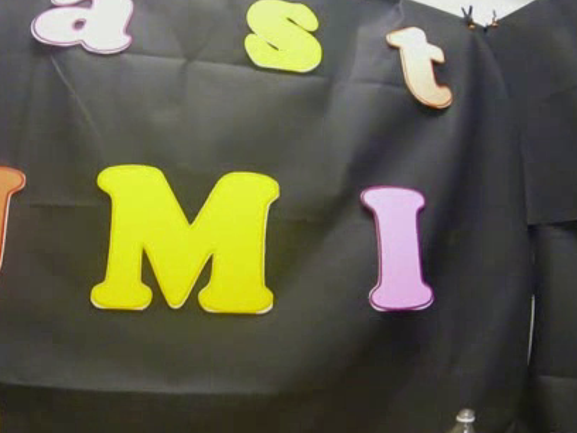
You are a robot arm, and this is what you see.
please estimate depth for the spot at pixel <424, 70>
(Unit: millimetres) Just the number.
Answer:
1104
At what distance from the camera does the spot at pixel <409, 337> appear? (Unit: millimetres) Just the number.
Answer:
920
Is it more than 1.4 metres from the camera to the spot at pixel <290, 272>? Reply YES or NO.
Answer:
NO
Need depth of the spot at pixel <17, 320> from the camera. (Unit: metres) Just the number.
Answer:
0.669
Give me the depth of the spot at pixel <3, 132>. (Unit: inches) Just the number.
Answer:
29.1
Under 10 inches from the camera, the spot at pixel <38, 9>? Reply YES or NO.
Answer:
NO
